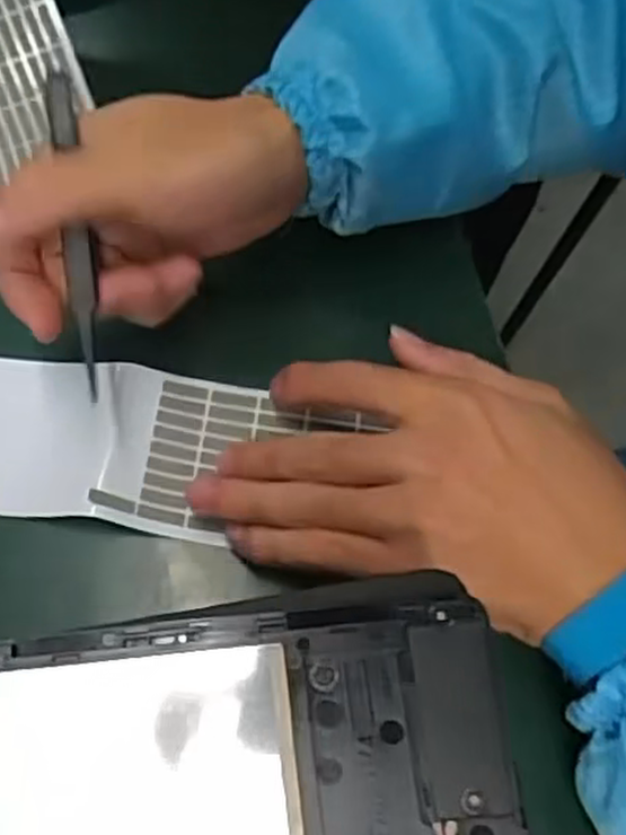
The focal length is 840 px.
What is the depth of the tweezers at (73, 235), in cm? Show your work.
Edges: (57, 69), (95, 402)
Actual size parallel to the image plane ≈ 11.7 cm
Size in the image = sqrt((95 - 57)^2 + (402 - 69)^2) = 335 px
Depth = focal length * actual size / size in the image = 840 * 11.7 / 335 = 29.3 cm
